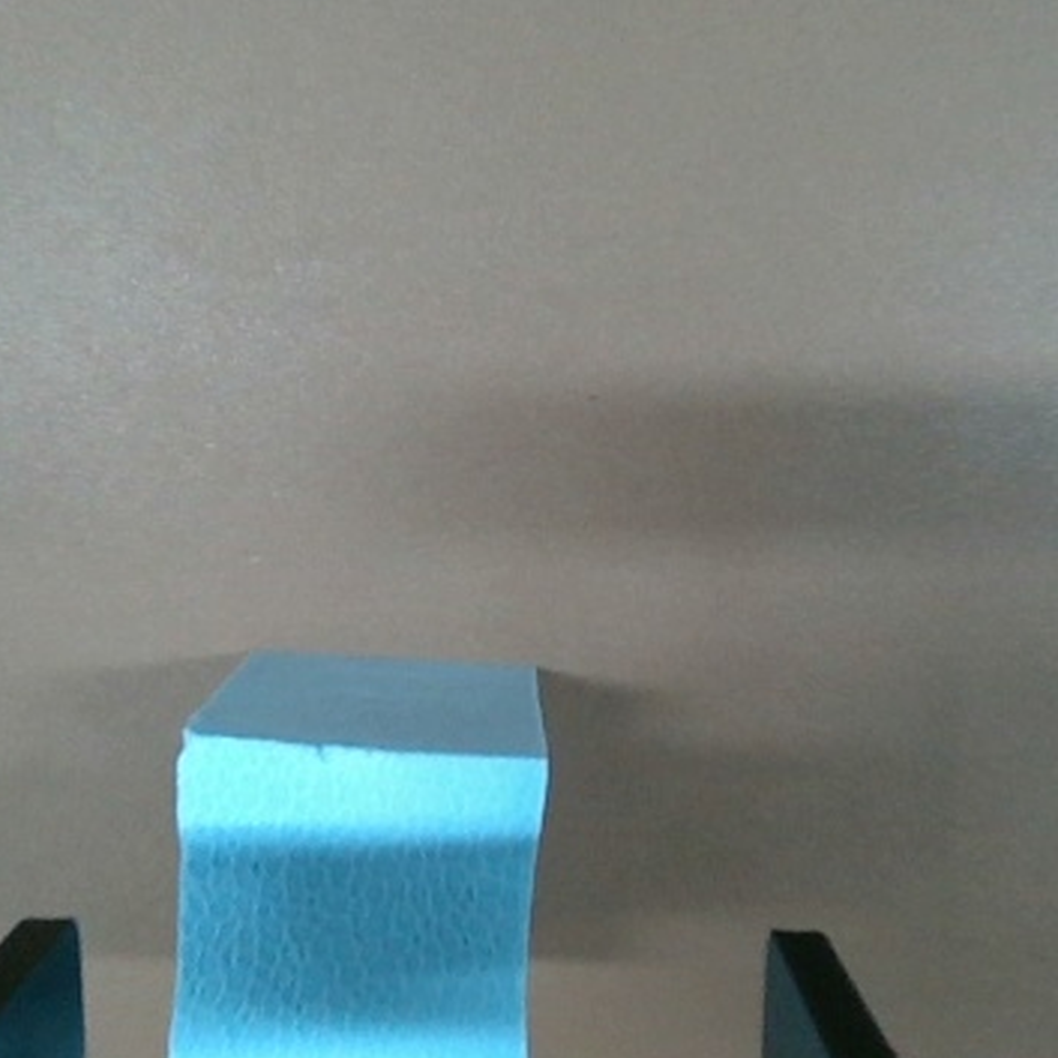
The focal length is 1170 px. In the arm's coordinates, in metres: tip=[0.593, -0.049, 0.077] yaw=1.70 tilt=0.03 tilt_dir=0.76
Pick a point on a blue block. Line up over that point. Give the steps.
Blue block: pixel (358, 798)
Spot straight below the gripper: (427, 972)
Error right in the image ≈ -0.010 m
Error up in the image ≈ 0.027 m
Image right, in the arm's axes = (cos(yaw), sin(yaw)) = (cos(1.70), sin(1.70)) = (-0.129, 0.992)
Image up, in the arm's axes = (-sin(yaw), cos(yaw)) = (-0.992, -0.129)
Move = error right · image right + error up · image up = -0.010 · (-0.129, 0.992) + 0.027 · (-0.992, -0.129) = (-0.025, -0.013) m
New position = tip + move = (0.593, -0.049) + (-0.025, -0.013) = (0.568, -0.062) m
Distance to move = √((-0.025)² + (-0.013)²) = 0.028 m
Lined up before the move (within 0.02 m)? 0.028 ≥ 0.02, so no
